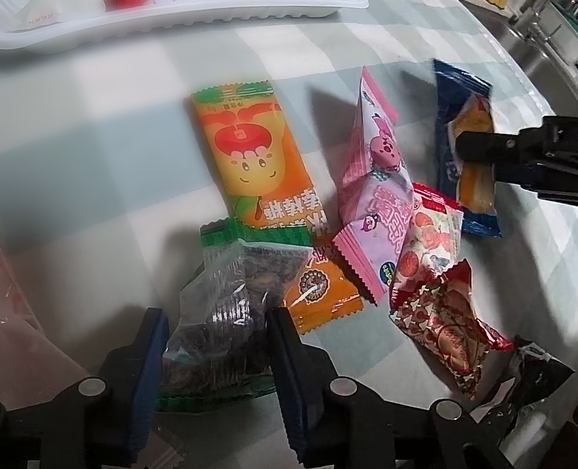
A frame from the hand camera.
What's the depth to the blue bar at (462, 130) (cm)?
21.9cm.
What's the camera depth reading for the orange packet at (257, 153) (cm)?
16.3cm.
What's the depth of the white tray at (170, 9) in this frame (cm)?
16.1cm.
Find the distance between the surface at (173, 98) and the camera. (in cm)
16.9cm.
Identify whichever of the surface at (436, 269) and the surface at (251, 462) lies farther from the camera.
The surface at (436, 269).
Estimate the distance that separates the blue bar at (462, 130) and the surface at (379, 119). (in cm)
8.5cm.
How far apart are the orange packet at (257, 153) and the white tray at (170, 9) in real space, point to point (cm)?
9.8cm.
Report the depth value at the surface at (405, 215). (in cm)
16.6cm.
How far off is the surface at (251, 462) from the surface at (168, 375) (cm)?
5.4cm.
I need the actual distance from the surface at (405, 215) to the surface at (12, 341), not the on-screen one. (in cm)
17.4cm.
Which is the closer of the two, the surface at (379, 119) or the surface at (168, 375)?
The surface at (168, 375).
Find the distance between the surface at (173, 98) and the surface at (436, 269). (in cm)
16.1cm.
